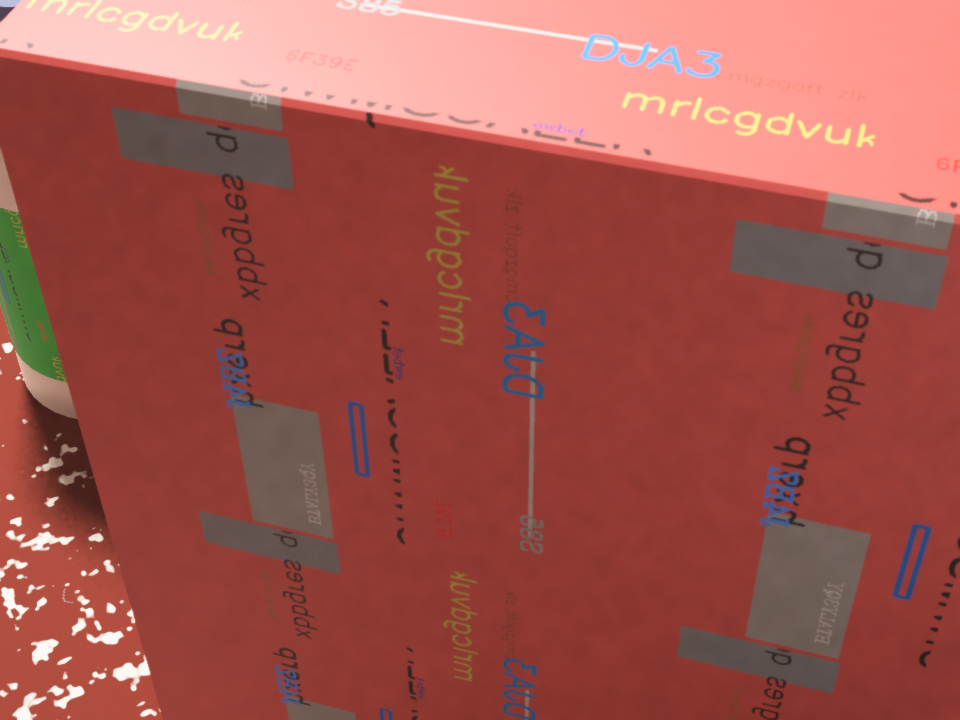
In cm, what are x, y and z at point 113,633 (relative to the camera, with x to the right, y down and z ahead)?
(-9.2, 6.9, 39.0)

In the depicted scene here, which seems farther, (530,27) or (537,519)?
(537,519)

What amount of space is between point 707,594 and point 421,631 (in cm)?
5.5

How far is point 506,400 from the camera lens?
221mm

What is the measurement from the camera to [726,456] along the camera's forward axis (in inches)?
8.50

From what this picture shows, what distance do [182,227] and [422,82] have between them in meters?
0.043

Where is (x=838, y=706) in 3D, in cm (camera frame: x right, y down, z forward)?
(5.7, 5.5, 24.8)

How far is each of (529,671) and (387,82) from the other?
0.115 metres

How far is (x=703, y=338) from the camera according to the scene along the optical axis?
20.2 centimetres

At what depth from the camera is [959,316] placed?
0.187 m

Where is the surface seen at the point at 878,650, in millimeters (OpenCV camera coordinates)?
(60, 44, 235)

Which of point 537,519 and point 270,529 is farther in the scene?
point 270,529

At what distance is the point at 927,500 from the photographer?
21.0cm

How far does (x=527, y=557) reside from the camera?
245 mm

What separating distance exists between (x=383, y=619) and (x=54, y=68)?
113mm

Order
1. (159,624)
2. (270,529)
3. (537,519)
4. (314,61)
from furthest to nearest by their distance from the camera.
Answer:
(159,624), (270,529), (537,519), (314,61)

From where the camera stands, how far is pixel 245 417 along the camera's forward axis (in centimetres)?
24.2

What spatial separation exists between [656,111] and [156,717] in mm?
236

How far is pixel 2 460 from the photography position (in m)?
0.431

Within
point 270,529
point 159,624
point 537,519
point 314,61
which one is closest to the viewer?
point 314,61

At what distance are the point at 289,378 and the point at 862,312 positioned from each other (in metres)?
0.087

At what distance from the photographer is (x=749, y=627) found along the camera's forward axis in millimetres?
241

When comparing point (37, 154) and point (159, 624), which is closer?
point (37, 154)
